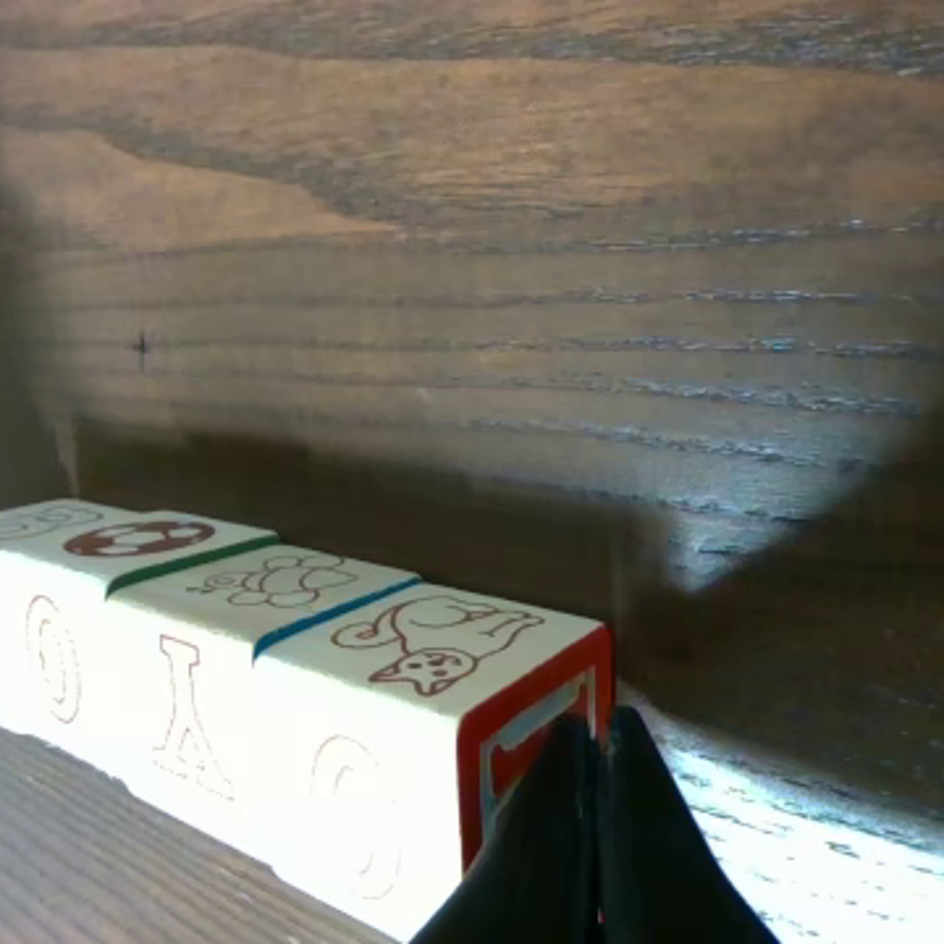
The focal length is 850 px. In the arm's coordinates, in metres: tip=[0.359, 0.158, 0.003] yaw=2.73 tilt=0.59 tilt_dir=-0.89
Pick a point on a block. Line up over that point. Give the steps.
Block: at (413, 693)
Going straight down, the gripper lands at: (631, 732)
Error right in the picture: about -0.012 m
Error up in the picture: about 0.012 m
Picture right, in the arm's axes = (cos(yaw), sin(yaw)) = (cos(2.73), sin(2.73)) = (-0.916, 0.400)
Picture up, in the arm's axes = (-sin(yaw), cos(yaw)) = (-0.400, -0.916)
Move = error right * picture right + error up * picture up = -0.012 * (-0.916, 0.400) + 0.012 * (-0.400, -0.916) = (0.006, -0.016) m
Goal = tip + move = (0.359, 0.158) + (0.006, -0.016) = (0.365, 0.142) m
Distance to move = sqrt(0.006^2 + (-0.016)^2) = 0.017 m
Lined up already (within 0.02 m)? 0.017 < 0.02, so yes
